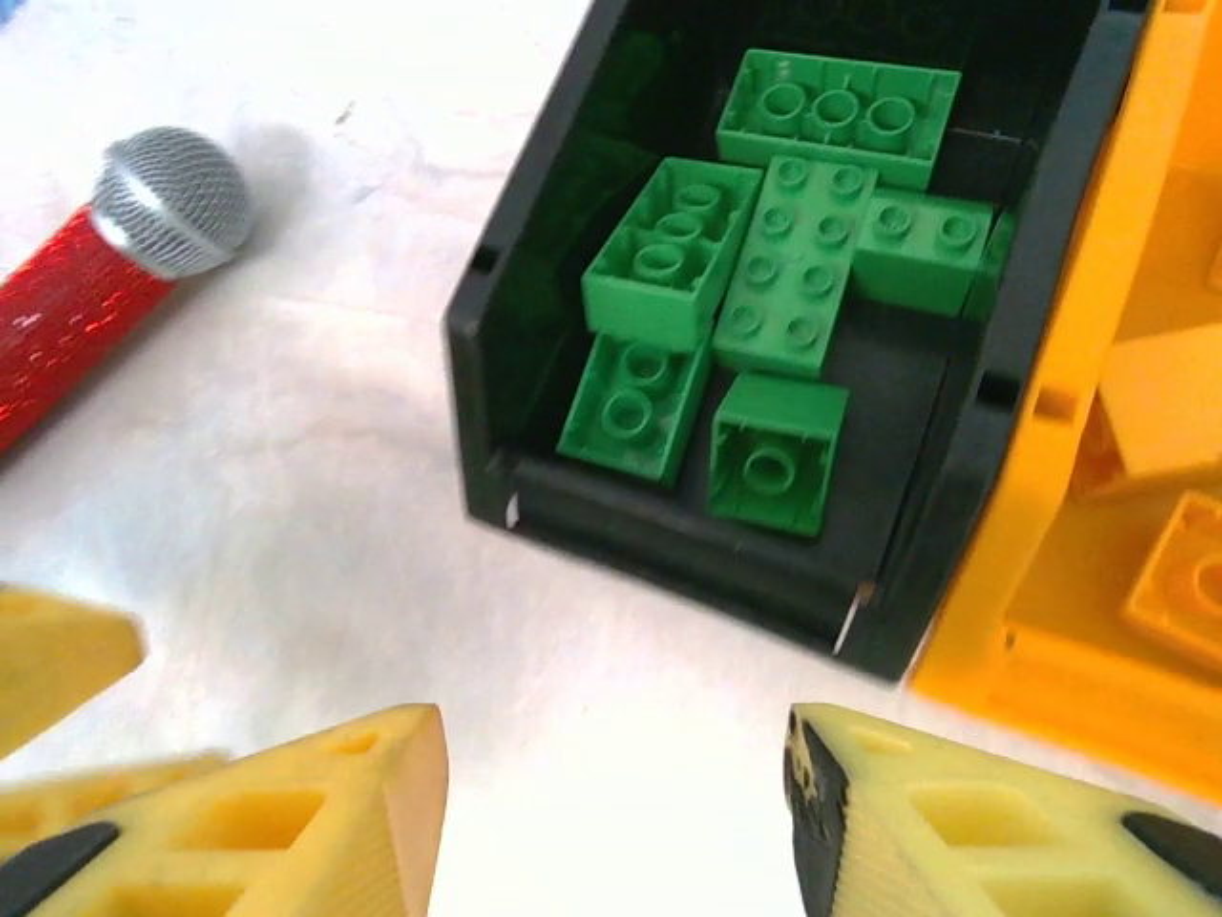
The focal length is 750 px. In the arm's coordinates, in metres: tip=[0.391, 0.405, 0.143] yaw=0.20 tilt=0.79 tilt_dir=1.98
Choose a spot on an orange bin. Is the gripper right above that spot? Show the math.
Orange bin: at (1041, 478)
Spot straight below the gripper: (711, 720)
Offset right in the image ≈ 0.069 m
Offset up in the image ≈ 0.042 m
Image right, in the arm's axes = (cos(yaw), sin(yaw)) = (cos(0.20), sin(0.20)) = (0.980, 0.199)
Image up, in the arm's axes = (-sin(yaw), cos(yaw)) = (-0.199, 0.980)
Move = offset right · image right + offset up · image up = 0.069 · (0.980, 0.199) + 0.042 · (-0.199, 0.980) = (0.059, 0.055) m
Target = tip + move = (0.391, 0.405) + (0.059, 0.055) = (0.450, 0.460) m
Length of the move = √(0.059² + 0.055²) = 0.081 m
Lined up (within 0.02 m)? 0.081 ≥ 0.02, so no
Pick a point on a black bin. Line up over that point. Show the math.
Black bin: at (501, 344)
Spot straight below the gripper: (711, 720)
Offset right in the image ≈ -0.039 m
Offset up in the image ≈ 0.089 m
Image right, in the arm's axes = (cos(yaw), sin(yaw)) = (cos(0.20), sin(0.20)) = (0.980, 0.199)
Image up, in the arm's axes = (-sin(yaw), cos(yaw)) = (-0.199, 0.980)
Move = offset right · image right + offset up · image up = -0.039 · (0.980, 0.199) + 0.089 · (-0.199, 0.980) = (-0.056, 0.079) m
Target = tip + move = (0.391, 0.405) + (-0.056, 0.079) = (0.335, 0.484) m
Length of the move = √((-0.056)² + 0.079²) = 0.097 m
Lined up already (within 0.02 m)? 0.097 ≥ 0.02, so no
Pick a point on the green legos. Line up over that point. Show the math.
Green legos: at (793, 287)
Spot straight below the gripper: (711, 720)
Offset right in the image ≈ 0.033 m
Offset up in the image ≈ 0.117 m
Image right, in the arm's axes = (cos(yaw), sin(yaw)) = (cos(0.20), sin(0.20)) = (0.980, 0.199)
Image up, in the arm's axes = (-sin(yaw), cos(yaw)) = (-0.199, 0.980)
Move = offset right · image right + offset up · image up = 0.033 · (0.980, 0.199) + 0.117 · (-0.199, 0.980) = (0.009, 0.121) m
Target = tip + move = (0.391, 0.405) + (0.009, 0.121) = (0.400, 0.526) m
Length of the move = √(0.009² + 0.121²) = 0.121 m
Lined up already (within 0.02 m)? 0.121 ≥ 0.02, so no
